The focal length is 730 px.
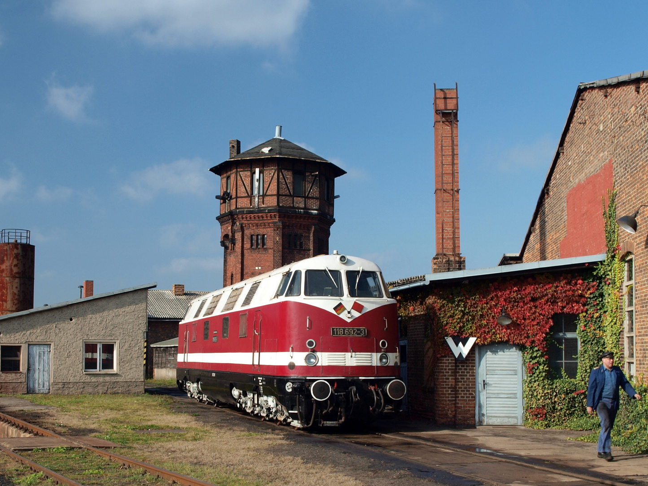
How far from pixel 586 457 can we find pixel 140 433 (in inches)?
323

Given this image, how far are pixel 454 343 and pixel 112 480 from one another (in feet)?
26.5

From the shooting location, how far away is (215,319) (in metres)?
19.9

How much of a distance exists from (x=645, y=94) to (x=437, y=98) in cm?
1192

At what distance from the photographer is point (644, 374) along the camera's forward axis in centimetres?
1255

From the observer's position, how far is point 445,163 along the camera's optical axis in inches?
953

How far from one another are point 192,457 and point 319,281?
4585 mm

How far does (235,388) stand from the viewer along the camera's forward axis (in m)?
18.1

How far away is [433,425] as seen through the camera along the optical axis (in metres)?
15.6

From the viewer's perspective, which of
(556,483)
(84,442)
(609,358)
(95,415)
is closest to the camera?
(556,483)

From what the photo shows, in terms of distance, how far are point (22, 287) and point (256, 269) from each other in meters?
14.7

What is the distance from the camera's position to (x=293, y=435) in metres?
13.6

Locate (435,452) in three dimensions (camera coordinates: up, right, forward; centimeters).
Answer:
(-326, 173, 1126)

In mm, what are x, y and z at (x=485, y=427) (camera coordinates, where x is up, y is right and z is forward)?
(-3809, 3333, 14909)

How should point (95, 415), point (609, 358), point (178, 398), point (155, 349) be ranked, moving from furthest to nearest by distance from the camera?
point (155, 349)
point (178, 398)
point (95, 415)
point (609, 358)

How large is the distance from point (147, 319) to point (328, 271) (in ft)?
109

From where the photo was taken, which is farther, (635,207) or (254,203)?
(254,203)

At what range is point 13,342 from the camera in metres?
25.8

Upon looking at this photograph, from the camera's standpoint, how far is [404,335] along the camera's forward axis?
59.1ft

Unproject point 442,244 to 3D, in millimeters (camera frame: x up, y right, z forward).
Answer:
(-37, 3809, 23318)

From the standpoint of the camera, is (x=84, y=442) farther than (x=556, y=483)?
Yes

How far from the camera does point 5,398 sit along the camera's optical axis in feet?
79.5

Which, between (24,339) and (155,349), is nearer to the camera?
(24,339)
